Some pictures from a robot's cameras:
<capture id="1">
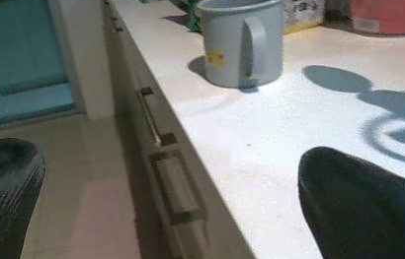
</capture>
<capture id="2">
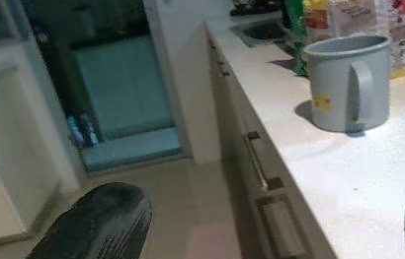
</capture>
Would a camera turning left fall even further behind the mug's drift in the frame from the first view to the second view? Yes
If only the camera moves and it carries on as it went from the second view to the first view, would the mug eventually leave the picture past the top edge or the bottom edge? The top edge
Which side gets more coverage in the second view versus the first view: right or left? Left
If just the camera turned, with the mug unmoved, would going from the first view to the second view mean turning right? No
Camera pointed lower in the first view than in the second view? Yes
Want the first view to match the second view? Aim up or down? Up
